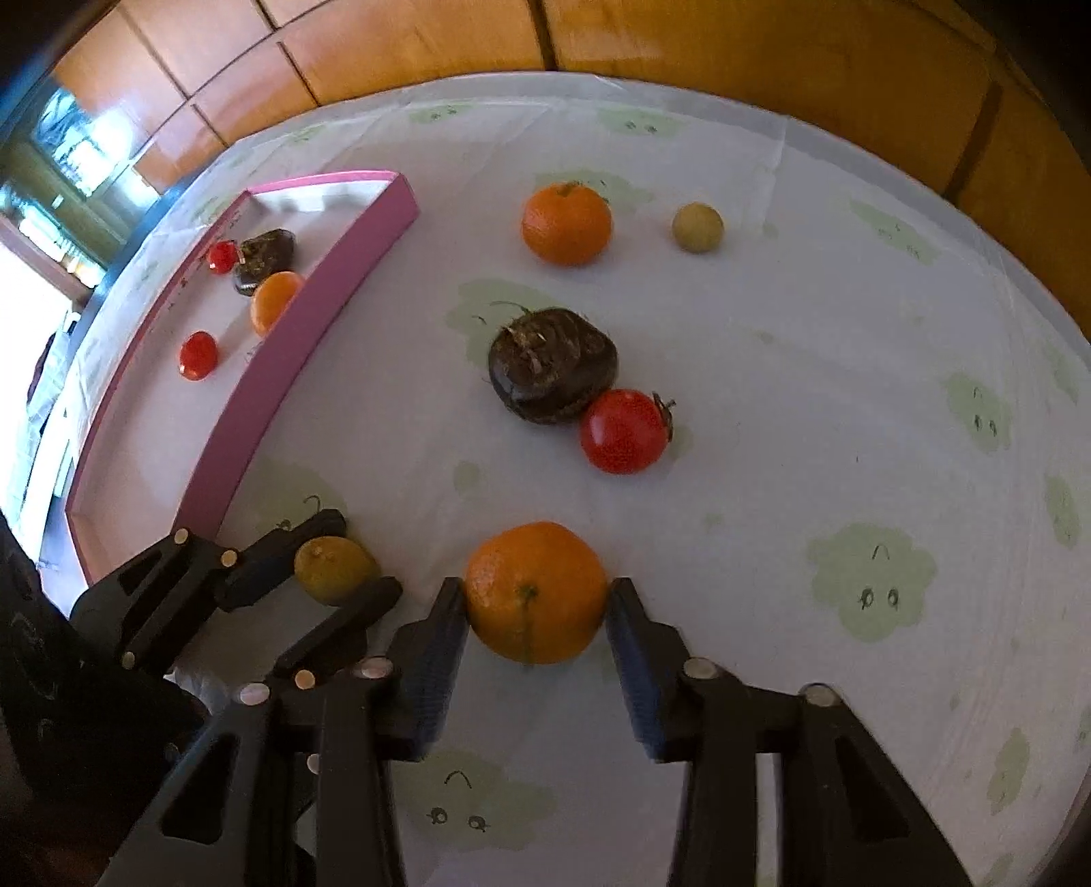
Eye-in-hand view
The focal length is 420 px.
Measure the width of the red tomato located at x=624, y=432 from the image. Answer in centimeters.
About 3 cm, judging by the image.
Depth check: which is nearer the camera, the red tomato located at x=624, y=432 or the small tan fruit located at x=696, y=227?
the red tomato
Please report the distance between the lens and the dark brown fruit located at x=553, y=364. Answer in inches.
Looks like 5 in.
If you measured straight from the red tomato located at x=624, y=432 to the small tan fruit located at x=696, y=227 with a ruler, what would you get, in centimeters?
About 11 cm, straight-line.
